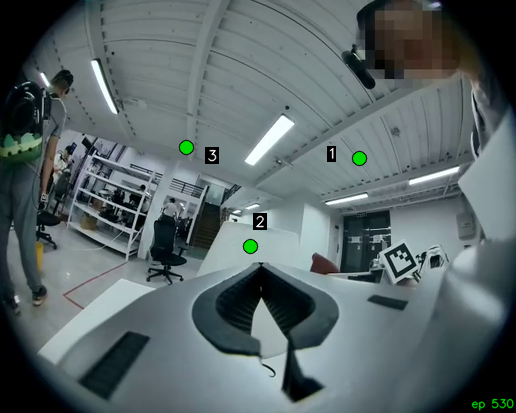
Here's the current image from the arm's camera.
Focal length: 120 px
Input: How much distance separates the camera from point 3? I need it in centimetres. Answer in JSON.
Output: {"estimate_cm": 272}
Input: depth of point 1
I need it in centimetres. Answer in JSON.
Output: {"estimate_cm": 189}
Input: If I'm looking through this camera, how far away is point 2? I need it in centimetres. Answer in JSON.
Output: {"estimate_cm": 16}
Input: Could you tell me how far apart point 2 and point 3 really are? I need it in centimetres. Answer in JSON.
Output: {"estimate_cm": 351}
